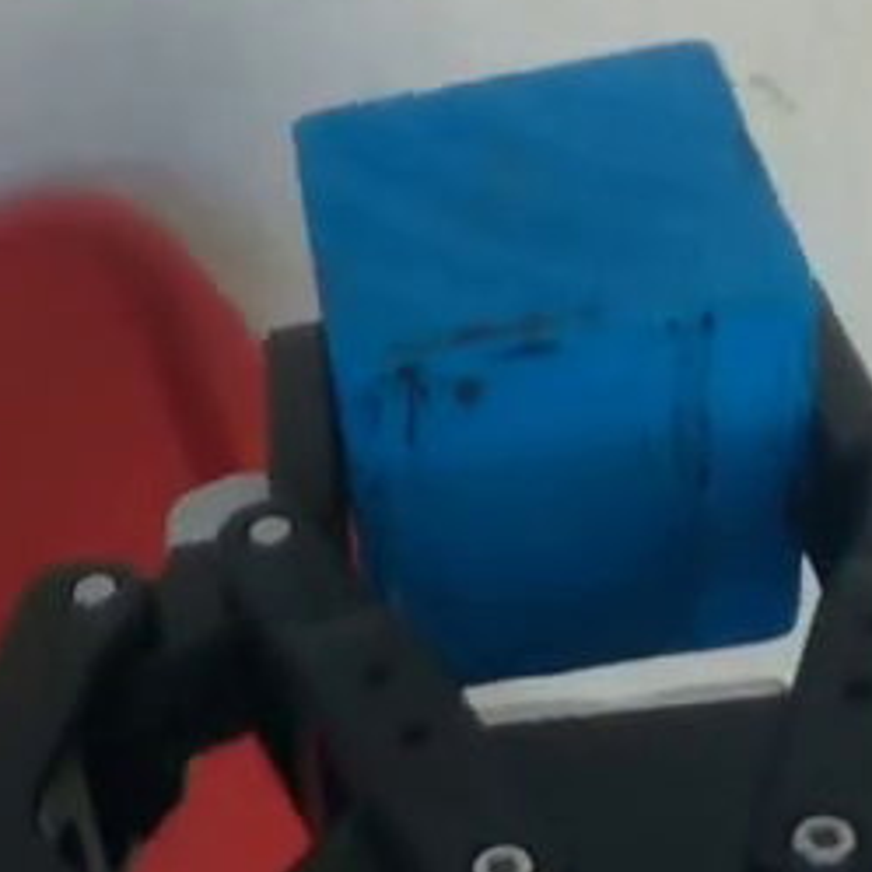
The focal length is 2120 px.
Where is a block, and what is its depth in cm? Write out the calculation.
Pixel: (562, 264)
Endpoints: (532, 74), (624, 659)
Size in pixels = sqrt((624 - 532)**2 + (659 - 74)**2) = 592 px
Physical size ~ 5.9 cm
Depth = focal length * physical size / size in pixels = 2120 * 5.9 / 592 = 21.1 cm
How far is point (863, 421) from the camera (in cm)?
19.2
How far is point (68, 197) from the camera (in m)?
0.364
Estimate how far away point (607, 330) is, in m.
0.188
